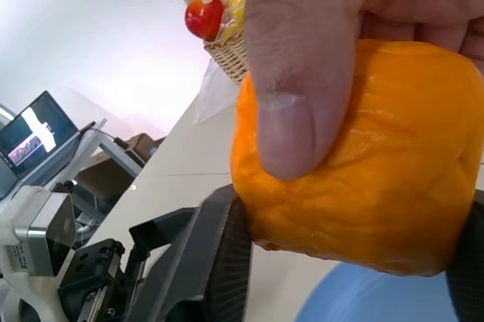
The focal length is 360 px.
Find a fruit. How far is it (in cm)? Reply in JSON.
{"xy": [383, 206], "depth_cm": 7.0}
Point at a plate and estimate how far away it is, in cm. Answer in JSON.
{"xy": [344, 319], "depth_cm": 25.6}
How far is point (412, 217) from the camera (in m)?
0.072
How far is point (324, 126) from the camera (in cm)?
7.1
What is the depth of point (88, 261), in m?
0.261
